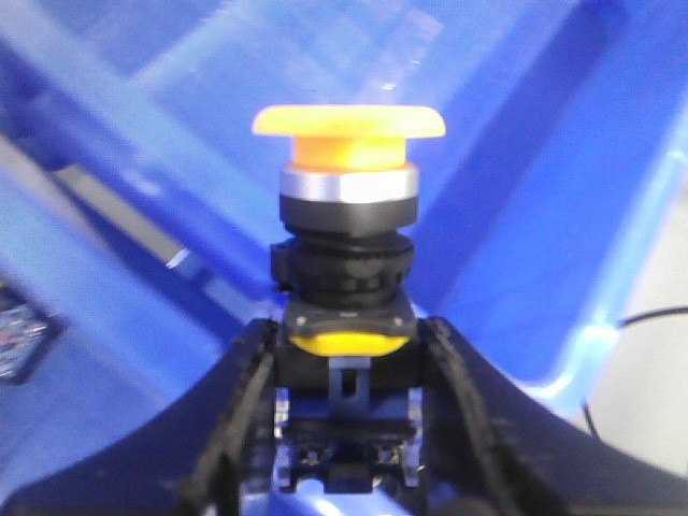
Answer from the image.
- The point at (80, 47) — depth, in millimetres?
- 185 mm.
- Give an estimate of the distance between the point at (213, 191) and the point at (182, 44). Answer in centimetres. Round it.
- 23 cm.
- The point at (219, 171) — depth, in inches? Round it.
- 7 in.
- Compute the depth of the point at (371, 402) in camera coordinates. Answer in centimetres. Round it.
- 10 cm.
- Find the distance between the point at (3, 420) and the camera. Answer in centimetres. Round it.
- 27 cm.
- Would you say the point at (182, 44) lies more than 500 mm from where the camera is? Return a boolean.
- False
